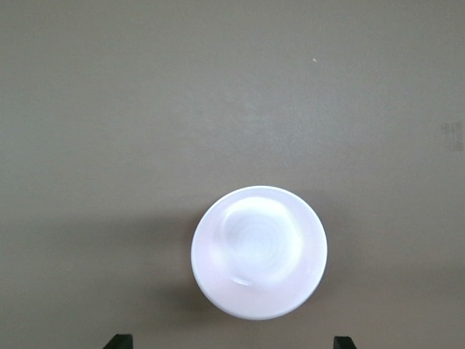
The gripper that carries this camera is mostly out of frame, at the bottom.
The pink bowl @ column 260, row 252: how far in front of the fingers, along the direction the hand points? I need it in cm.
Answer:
The pink bowl @ column 260, row 252 is 17.1 cm ahead.
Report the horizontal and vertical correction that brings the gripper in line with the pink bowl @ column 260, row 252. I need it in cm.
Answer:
1.5 cm right and 0.9 cm up, roughly.
